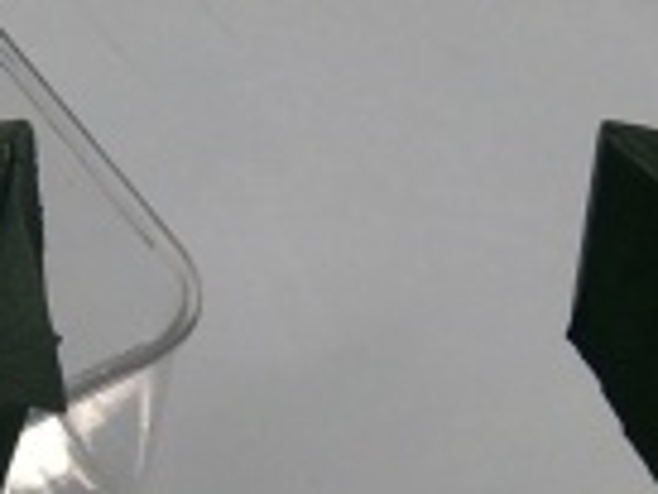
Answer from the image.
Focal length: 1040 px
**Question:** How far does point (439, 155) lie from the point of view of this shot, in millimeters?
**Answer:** I'd estimate 262 mm.

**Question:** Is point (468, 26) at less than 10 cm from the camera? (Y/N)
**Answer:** N

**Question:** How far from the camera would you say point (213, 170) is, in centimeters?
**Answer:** That's 24.1 cm.

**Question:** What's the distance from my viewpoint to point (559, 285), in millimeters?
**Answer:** It's 245 mm away.

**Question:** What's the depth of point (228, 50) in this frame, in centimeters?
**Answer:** 26.9 cm.

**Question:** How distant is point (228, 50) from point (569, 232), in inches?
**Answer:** roughly 3.8 in

